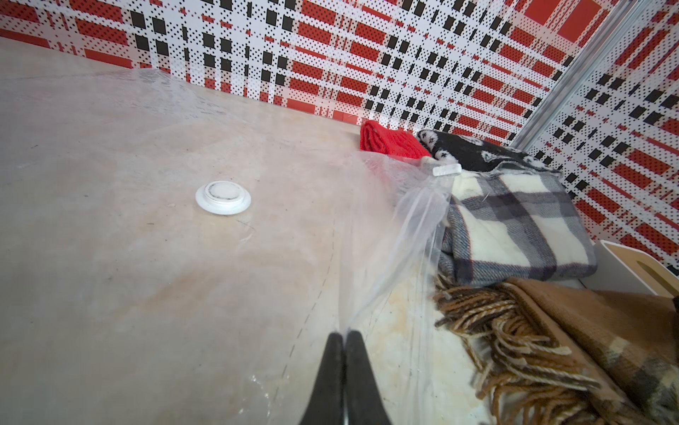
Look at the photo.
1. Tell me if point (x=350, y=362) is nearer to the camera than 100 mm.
Yep.
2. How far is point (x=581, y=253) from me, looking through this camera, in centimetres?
About 34.8 cm.
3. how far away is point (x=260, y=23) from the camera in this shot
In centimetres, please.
About 46.2 cm.
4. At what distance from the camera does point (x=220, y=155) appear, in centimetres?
About 32.9 cm.
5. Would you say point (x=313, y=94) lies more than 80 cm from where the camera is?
Nope.
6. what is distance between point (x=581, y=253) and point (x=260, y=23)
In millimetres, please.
About 658 mm.
